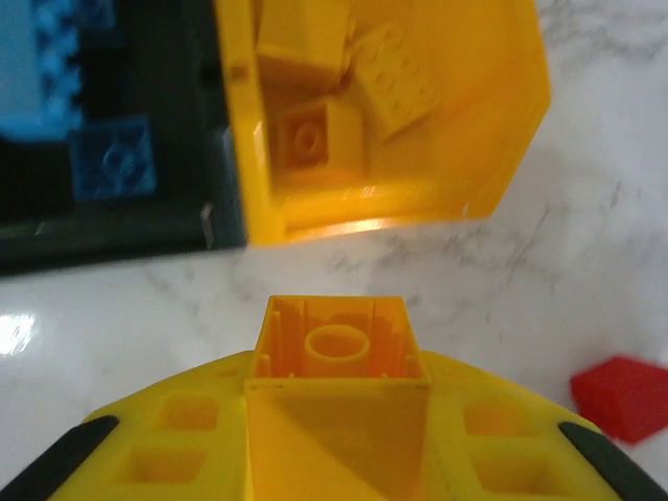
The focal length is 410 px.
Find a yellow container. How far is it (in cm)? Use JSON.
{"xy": [442, 80], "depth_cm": 20.7}
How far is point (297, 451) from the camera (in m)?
0.071
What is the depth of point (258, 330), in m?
0.210
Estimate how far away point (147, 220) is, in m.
0.161
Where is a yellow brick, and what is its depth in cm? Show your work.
Location: (395, 91)
Opposite edges: (362, 38), (412, 123)
Size in pixels = √((412 - 362)² + (123 - 38)²) = 99 px
Real size ≈ 4.8 cm
Depth = focal length × real size / size in pixels = 410 × 4.8 / 99 = 19.9 cm
